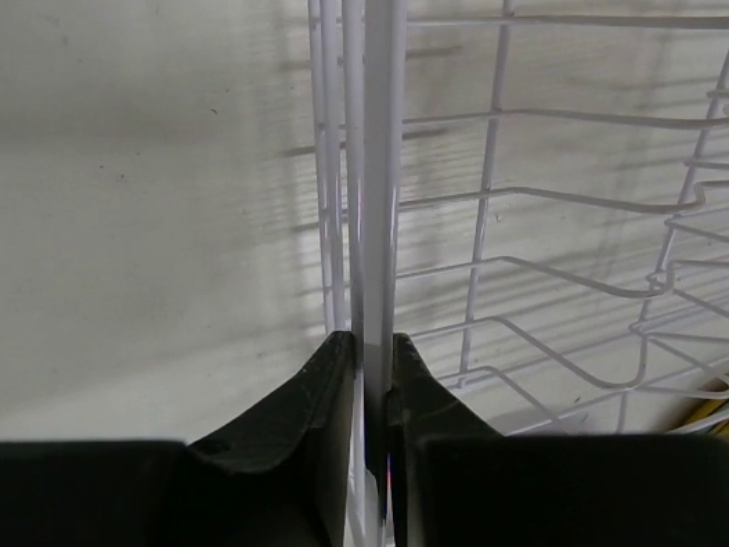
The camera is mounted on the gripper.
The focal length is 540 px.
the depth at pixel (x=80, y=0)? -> That's 0.148m.
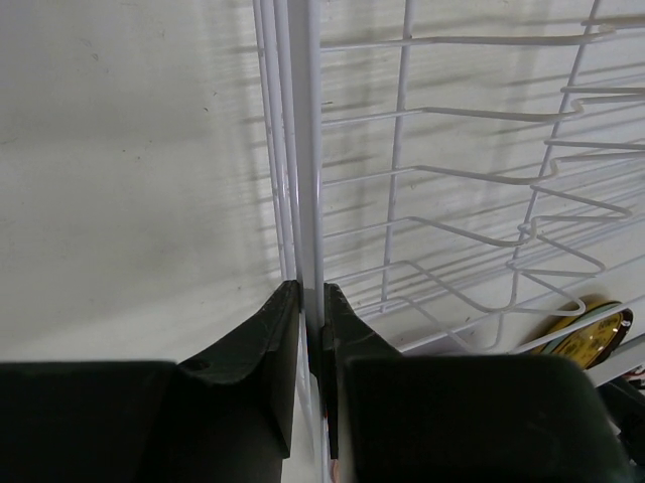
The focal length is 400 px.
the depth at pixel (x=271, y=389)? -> That's 0.068m.
